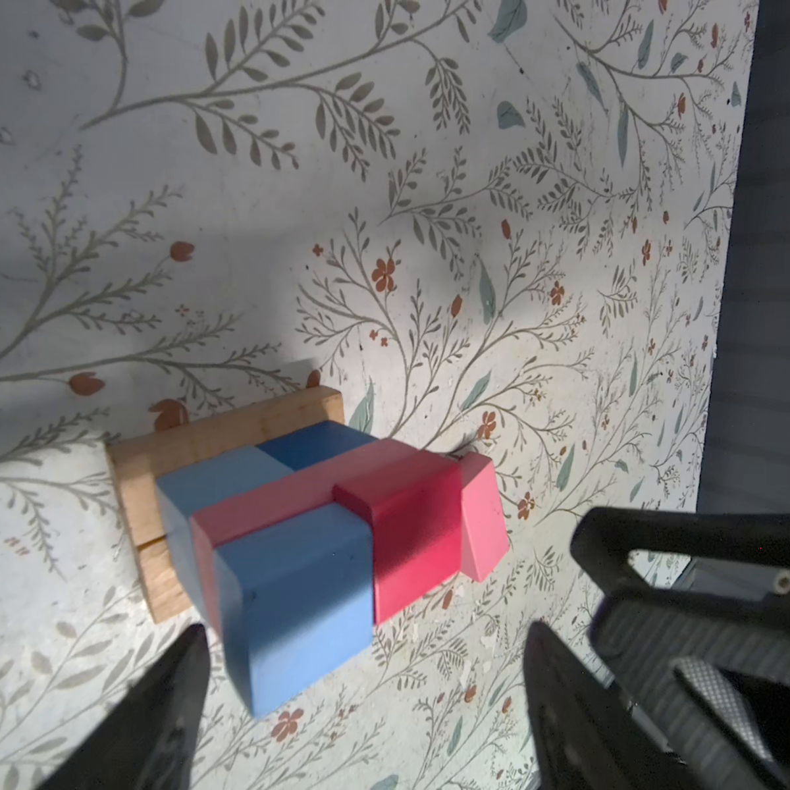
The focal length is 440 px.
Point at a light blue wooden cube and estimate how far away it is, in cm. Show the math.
Location: (296, 571)
Opposite edges: (270, 527), (328, 673)
Apparent span = sqrt((328 - 270)^2 + (673 - 527)^2) = 157 px
True span: about 3.2 cm
Distance = focal length * true span / apparent span = 440 * 3.2 / 157 = 9.0 cm
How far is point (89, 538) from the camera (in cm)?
13.0
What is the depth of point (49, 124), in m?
0.11
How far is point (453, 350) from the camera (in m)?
0.22
